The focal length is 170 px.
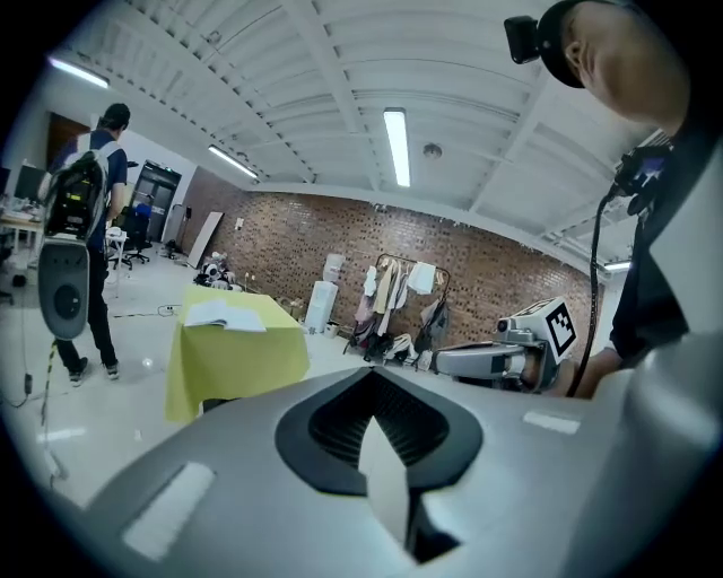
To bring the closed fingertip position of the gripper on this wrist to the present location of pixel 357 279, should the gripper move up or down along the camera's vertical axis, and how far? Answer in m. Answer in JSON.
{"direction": "up", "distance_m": 0.164}

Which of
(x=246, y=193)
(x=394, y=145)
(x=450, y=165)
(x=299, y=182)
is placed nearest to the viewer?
(x=394, y=145)

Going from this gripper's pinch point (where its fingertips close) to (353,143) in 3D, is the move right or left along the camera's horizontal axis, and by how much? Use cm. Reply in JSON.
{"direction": "left", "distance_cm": 19.1}

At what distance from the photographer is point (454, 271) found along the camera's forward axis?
2.521 metres

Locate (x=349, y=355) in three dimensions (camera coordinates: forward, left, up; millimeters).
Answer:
(2355, 230, -1002)

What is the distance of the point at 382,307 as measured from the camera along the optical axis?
2.110 metres

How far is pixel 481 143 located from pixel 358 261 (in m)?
2.399

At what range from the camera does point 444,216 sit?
2.574 m

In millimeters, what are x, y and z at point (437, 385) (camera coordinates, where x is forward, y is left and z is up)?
(75, -36, -50)

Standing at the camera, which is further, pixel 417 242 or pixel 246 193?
pixel 246 193

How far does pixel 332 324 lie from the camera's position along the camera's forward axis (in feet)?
9.386

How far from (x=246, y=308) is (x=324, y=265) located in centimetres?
226.6

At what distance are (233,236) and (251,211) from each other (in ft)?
2.765

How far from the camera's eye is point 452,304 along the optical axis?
8.237 ft

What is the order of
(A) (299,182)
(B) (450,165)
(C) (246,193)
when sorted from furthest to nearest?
(C) (246,193) → (A) (299,182) → (B) (450,165)

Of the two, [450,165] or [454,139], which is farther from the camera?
[450,165]

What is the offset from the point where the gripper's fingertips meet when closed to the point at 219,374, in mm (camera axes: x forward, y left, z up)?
(495, 694, -364)

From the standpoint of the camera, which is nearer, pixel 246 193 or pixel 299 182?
pixel 299 182

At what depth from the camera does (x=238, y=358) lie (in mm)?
658

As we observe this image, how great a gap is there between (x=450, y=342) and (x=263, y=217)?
15.170 ft

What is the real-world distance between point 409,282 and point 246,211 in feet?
14.261

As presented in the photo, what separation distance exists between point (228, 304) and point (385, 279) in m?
1.708

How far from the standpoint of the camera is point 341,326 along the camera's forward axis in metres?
2.920

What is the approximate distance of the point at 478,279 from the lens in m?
2.422

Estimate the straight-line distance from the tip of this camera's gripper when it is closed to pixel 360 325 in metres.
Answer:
2.361

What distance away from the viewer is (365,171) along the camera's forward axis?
269.5 cm

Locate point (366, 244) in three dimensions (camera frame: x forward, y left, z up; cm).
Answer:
(288.6, -1.8, 71.6)
